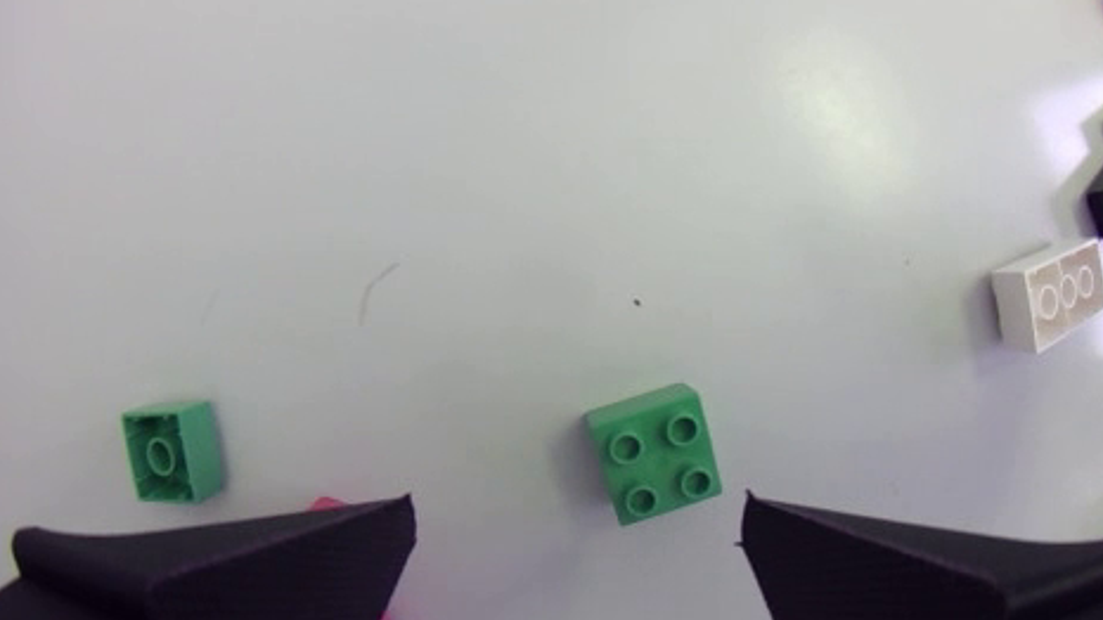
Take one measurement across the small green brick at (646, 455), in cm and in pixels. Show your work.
Physical size ~ 3.2 cm
Opposite edges: (602, 470), (709, 434)
Apparent size = sqrt((709 - 602)**2 + (470 - 434)**2) = 113 px
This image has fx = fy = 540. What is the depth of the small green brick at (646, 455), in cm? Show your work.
Depth = focal length * physical size / apparent size = 540 * 3.2 / 113 = 15.3 cm
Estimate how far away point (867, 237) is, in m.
0.158
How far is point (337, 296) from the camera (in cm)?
15.6
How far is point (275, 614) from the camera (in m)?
0.060
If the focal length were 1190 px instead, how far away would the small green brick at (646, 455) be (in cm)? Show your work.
Depth = focal length * physical size / apparent size = 1190 * 3.2 / 113 = 33.7 cm
